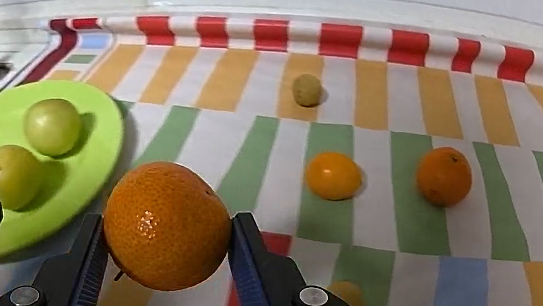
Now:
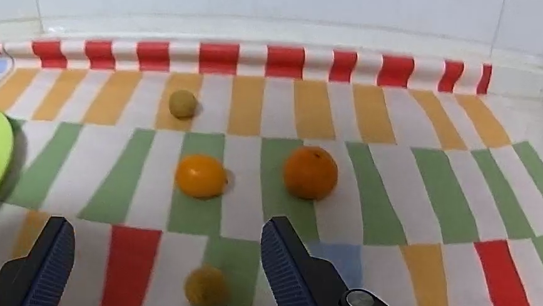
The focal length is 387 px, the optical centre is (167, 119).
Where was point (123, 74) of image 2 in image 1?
[237, 54]
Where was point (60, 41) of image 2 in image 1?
[169, 17]
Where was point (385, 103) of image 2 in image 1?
[506, 99]
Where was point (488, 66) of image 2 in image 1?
out of view
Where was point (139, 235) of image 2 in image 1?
[266, 240]
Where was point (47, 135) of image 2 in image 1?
[159, 119]
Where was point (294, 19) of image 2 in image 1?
[417, 1]
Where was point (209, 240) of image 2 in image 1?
[342, 249]
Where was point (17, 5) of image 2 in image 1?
out of view
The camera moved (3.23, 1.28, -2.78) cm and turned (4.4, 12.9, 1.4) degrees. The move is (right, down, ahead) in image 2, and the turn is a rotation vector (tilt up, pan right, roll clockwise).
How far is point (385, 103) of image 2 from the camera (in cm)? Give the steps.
Match in image 1: (506, 99)
Lens distortion: too large to triangulate
Depth by eye ≈ 37.2 cm
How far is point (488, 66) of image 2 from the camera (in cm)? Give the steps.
Match in image 1: out of view, so can't triangulate
Depth by eye ≈ 35.3 cm
